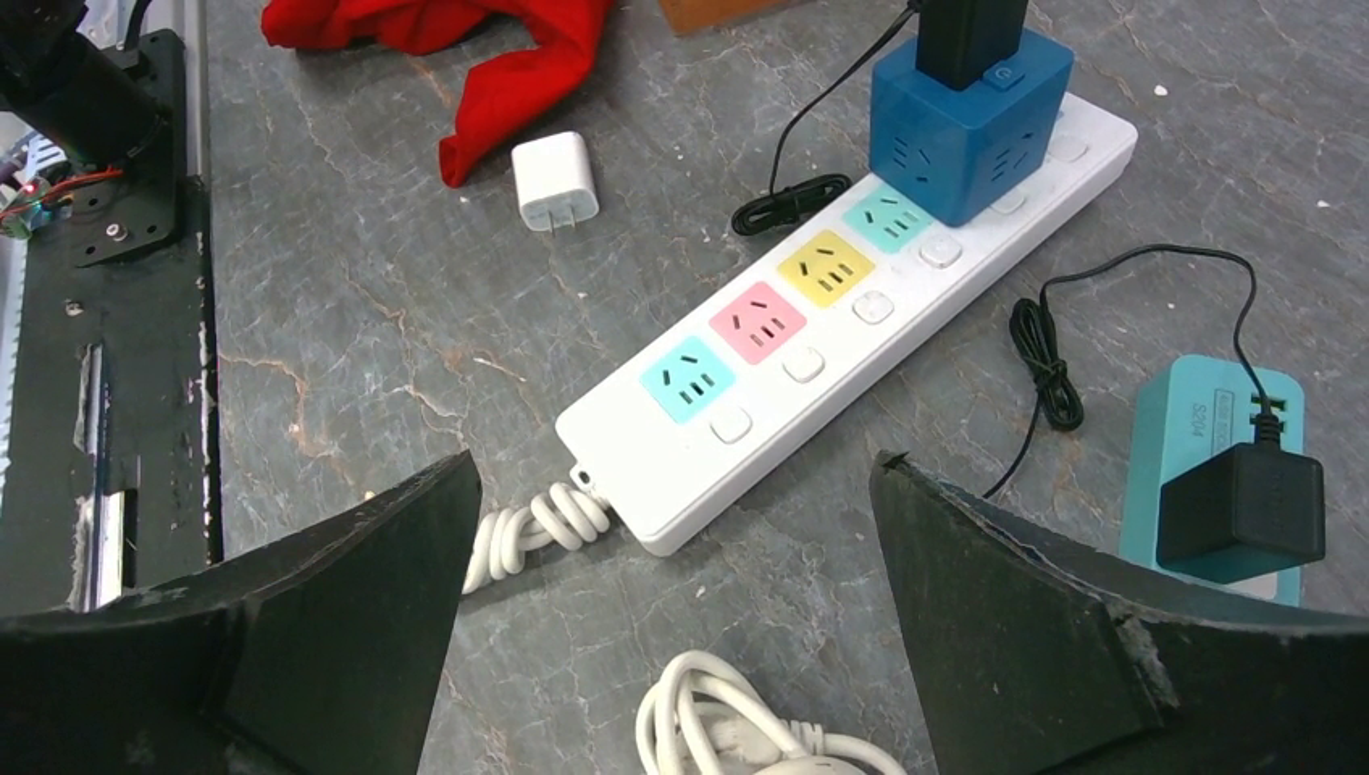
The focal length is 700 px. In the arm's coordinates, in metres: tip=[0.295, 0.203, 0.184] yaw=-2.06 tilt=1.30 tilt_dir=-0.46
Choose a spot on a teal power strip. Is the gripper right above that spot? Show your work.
Teal power strip: at (1195, 404)
Going straight down, the gripper lands at: (720, 586)
Gap right in the picture ≈ 0.198 m
Gap up in the picture ≈ 0.062 m
Picture right, in the arm's axes = (cos(yaw), sin(yaw)) = (cos(-2.06), sin(-2.06)) = (-0.470, -0.883)
Picture up, in the arm's axes = (-sin(yaw), cos(yaw)) = (0.883, -0.470)
Move = gap right * picture right + gap up * picture up = 0.198 * (-0.470, -0.883) + 0.062 * (0.883, -0.470) = (-0.038, -0.204) m
Goal = tip + move = (0.295, 0.203) + (-0.038, -0.204) = (0.257, -0.001) m
Distance to move = sqrt((-0.038)^2 + (-0.204)^2) = 0.208 m
Lined up (within 0.02 m)? 0.208 >= 0.02, so no
